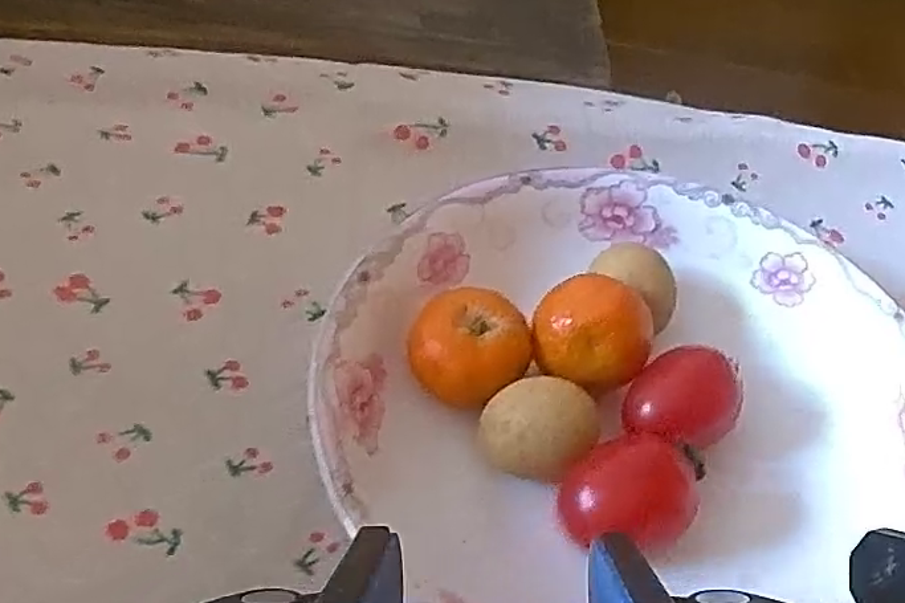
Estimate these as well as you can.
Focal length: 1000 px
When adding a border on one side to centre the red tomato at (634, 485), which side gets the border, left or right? right
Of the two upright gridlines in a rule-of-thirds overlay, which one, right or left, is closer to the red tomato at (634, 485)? right
